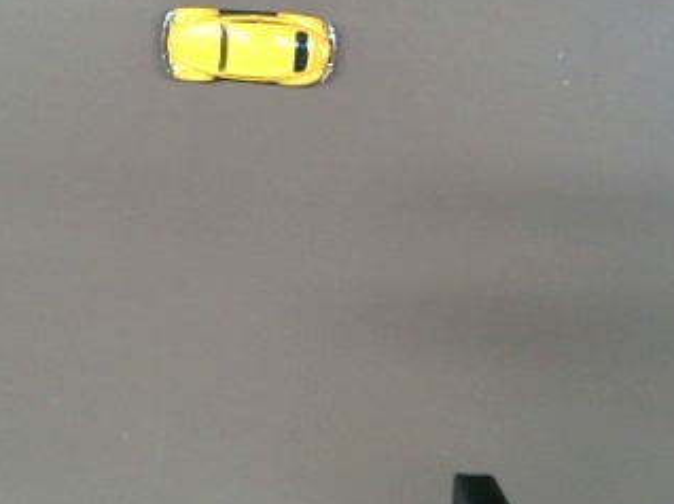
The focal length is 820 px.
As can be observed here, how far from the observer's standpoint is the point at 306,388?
1.989 feet

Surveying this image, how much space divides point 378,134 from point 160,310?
198 mm

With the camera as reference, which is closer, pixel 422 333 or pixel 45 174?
pixel 45 174

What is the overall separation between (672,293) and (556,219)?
4.03 inches

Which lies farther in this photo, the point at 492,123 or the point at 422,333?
the point at 422,333

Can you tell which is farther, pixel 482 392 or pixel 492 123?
pixel 482 392

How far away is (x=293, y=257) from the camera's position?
1.898ft

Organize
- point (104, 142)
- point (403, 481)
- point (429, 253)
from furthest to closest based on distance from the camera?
point (403, 481)
point (429, 253)
point (104, 142)

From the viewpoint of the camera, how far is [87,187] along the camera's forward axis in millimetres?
554

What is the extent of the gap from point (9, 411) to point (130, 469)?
0.099 meters

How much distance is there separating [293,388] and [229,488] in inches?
3.71

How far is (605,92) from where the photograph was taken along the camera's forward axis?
0.559m

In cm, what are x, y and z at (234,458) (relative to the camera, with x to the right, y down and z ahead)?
(-7.7, 15.3, 61.8)

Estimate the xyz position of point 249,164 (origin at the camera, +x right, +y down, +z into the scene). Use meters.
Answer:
(-0.061, -0.061, 0.560)

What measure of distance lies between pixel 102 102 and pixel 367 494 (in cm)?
34.8

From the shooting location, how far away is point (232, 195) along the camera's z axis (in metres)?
0.565

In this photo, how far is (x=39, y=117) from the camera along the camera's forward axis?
53.7 cm

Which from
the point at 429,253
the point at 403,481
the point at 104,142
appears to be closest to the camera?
the point at 104,142

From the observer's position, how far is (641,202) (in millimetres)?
582

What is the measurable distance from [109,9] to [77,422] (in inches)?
11.82

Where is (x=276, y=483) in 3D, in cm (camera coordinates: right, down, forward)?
(-4.6, 17.4, 62.7)

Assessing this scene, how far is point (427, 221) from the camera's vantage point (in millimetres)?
577

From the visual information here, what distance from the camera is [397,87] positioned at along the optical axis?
550mm
